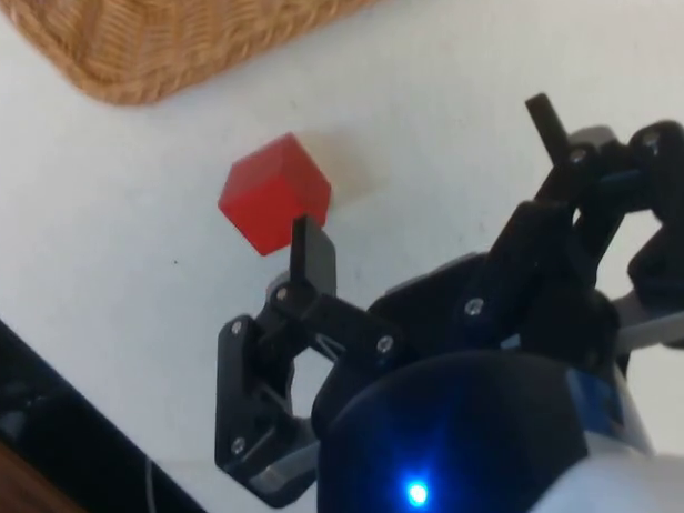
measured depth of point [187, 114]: 43.4 cm.
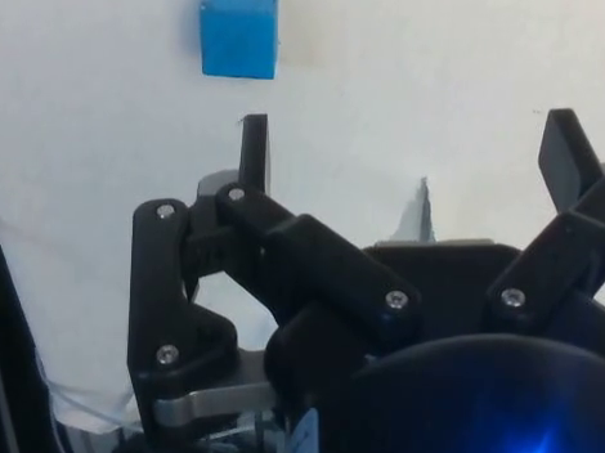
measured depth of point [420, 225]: 68.1 cm.
